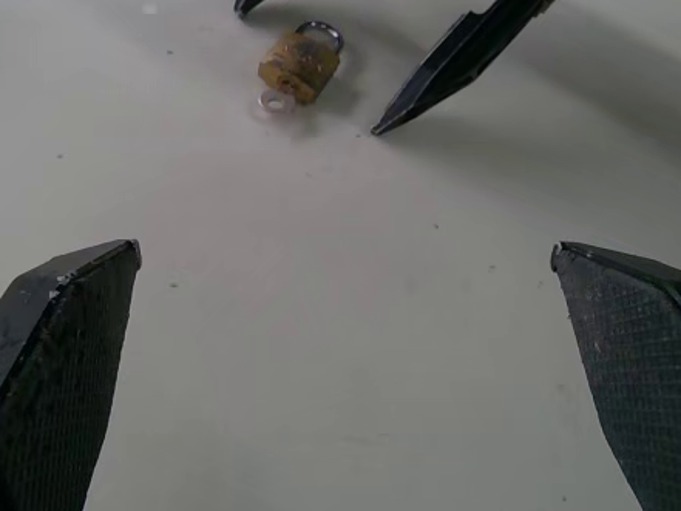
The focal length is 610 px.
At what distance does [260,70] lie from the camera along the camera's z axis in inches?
8.64

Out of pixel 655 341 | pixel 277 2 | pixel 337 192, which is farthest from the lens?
pixel 277 2

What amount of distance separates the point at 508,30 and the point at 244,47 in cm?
9.6

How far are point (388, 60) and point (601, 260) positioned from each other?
0.17 metres

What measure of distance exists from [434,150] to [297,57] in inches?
2.39

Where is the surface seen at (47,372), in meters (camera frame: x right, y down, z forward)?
(-0.032, 0.013, 0.066)

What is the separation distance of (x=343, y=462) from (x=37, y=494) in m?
0.09

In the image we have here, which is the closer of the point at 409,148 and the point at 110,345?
the point at 110,345

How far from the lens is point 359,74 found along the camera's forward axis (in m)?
0.23

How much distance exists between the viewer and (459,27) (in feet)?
0.71

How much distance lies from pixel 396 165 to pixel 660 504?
0.15 meters

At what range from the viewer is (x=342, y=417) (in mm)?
155

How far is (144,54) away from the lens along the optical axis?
211mm

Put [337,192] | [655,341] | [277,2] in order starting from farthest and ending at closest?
[277,2]
[337,192]
[655,341]

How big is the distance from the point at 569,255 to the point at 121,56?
0.17 metres

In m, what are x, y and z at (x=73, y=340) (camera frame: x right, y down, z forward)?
(-0.032, 0.010, 0.072)

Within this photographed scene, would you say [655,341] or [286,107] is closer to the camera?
[655,341]

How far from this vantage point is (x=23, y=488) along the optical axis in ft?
0.20

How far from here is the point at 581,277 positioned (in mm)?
98

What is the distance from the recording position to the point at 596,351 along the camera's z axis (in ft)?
0.31

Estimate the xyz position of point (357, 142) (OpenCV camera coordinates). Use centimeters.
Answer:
(0.6, -4.0, 21.5)

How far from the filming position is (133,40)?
214 mm
